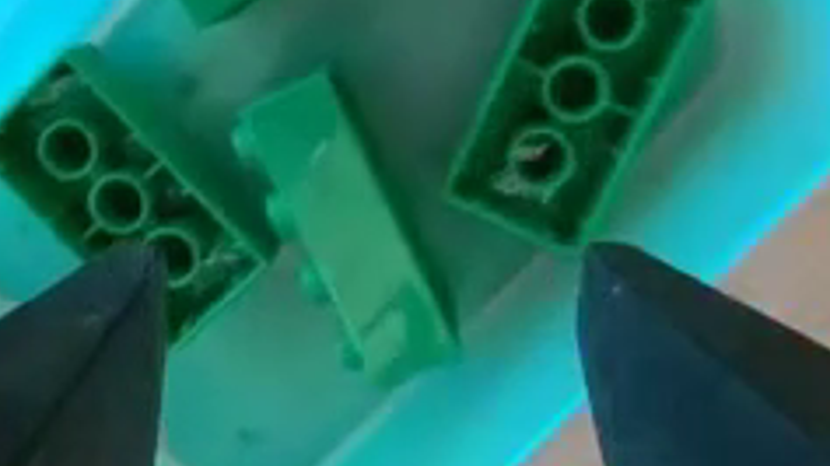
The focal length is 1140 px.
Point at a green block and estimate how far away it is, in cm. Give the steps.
Pixel: (330, 208)
Edge pixels: (272, 91), (415, 373)
Size in pixels = √((415 − 272)² + (373 − 91)²) = 316 px
Physical size ≈ 6.7 cm
Depth = focal length × physical size ÷ size in pixels = 1140 × 6.7 ÷ 316 = 24.2 cm
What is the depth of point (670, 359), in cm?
8.5
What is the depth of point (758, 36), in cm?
24.8
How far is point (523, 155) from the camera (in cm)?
24.2
